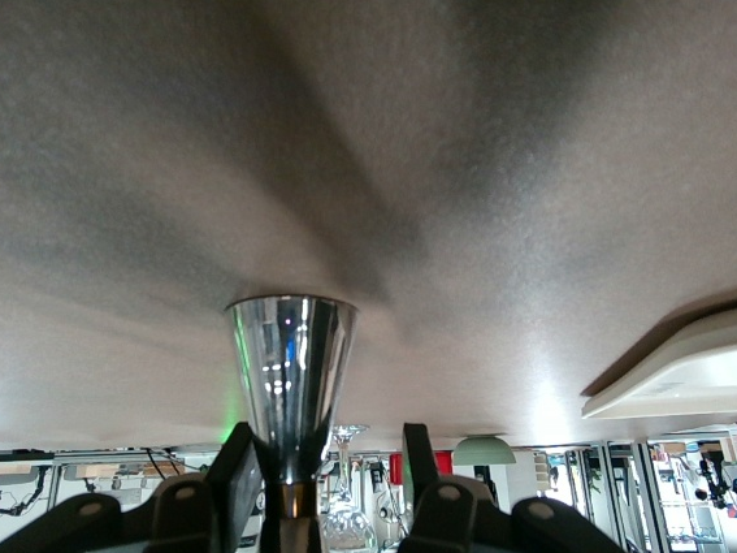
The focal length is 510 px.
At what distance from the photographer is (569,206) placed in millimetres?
92

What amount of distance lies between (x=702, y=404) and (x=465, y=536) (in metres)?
0.404

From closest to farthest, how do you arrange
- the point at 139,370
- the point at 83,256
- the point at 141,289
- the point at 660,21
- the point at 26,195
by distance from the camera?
the point at 660,21
the point at 26,195
the point at 83,256
the point at 141,289
the point at 139,370

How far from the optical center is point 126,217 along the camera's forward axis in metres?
0.089

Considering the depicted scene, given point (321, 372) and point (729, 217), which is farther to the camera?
point (321, 372)

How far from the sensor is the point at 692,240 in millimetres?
109

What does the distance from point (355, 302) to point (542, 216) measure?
6.1cm

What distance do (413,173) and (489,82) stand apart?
0.021m

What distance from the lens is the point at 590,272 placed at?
0.410ft

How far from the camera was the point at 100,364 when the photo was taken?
209 millimetres

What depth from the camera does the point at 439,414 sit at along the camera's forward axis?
0.492 metres

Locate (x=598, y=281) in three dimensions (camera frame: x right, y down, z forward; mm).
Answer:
(60, 1, 132)

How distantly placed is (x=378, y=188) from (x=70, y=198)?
0.051m

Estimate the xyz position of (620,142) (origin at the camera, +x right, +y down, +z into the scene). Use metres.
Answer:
(0.037, -0.020, 0.074)

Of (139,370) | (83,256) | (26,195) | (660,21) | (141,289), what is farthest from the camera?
(139,370)

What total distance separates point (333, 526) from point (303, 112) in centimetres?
63.0

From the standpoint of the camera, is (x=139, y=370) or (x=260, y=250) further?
(x=139, y=370)

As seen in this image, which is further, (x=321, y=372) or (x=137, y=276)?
(x=321, y=372)

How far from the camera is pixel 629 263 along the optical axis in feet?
0.395

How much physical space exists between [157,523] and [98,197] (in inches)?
2.68

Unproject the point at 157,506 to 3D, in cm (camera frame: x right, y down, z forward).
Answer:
(-4.7, 5.2, 11.1)

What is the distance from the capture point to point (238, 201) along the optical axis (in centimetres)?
8.5

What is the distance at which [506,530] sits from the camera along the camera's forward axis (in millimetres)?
109
